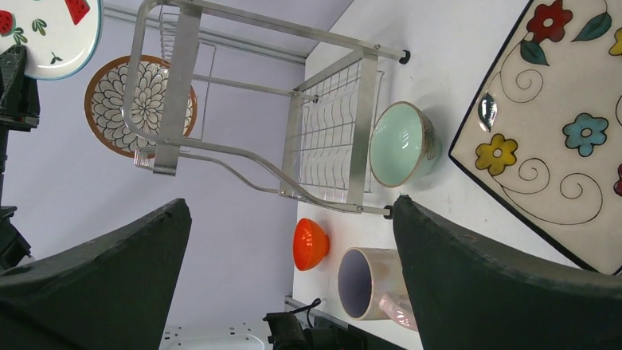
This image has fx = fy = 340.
If the goal is to get the red-fruit plate near (29, 6) farther from the photo's vertical midline, should I tap its right or left side?
=> Right.
To look directly at the red-fruit plate near (29, 6), should a person facing the camera head-on turn left or right?
=> Right.
